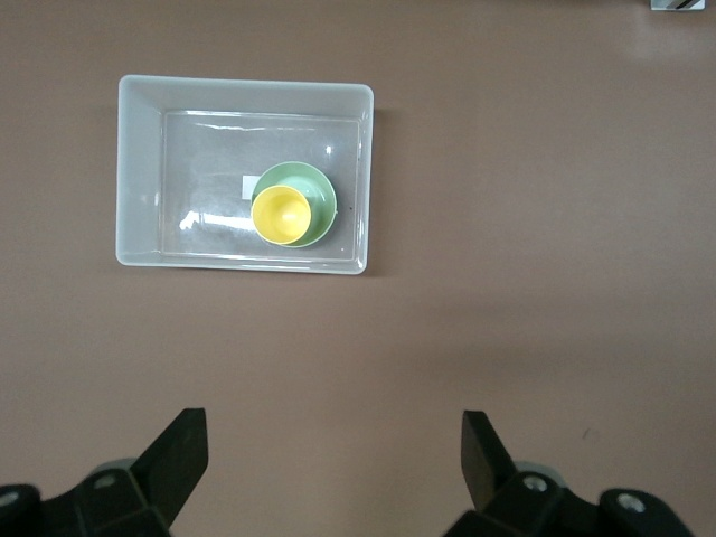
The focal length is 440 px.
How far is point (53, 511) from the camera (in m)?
0.101
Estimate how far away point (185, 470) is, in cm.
13.3
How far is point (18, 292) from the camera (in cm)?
64.4
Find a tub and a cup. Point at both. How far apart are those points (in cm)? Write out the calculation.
Tub: at (137, 169), depth ~ 58.6 cm
Cup: at (280, 214), depth ~ 58.2 cm
Gap across the image ~ 20.6 cm
Depth gap = 58.6 - 58.2 = 0.4 cm
Distance = sqrt(gap across the image**2 + depth gap**2) = sqrt(20.6**2 + 0.4**2) = 20.6 cm
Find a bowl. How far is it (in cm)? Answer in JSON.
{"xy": [320, 190], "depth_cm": 62.8}
